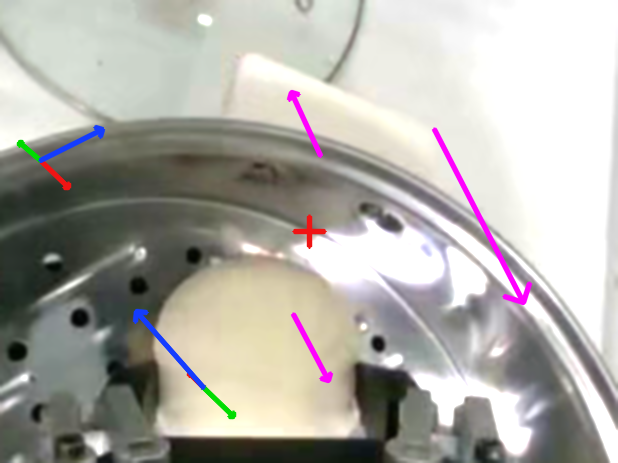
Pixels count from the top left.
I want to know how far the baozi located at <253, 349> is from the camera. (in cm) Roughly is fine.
22
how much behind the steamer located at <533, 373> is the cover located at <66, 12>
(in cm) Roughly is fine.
13
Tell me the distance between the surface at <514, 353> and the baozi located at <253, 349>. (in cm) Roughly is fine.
10
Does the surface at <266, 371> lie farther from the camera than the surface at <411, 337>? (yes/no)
no
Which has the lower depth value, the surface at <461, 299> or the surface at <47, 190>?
surface at <47, 190>
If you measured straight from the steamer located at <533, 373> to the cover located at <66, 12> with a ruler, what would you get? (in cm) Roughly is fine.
34
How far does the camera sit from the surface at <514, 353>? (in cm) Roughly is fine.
26
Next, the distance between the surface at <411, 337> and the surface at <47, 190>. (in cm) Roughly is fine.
16
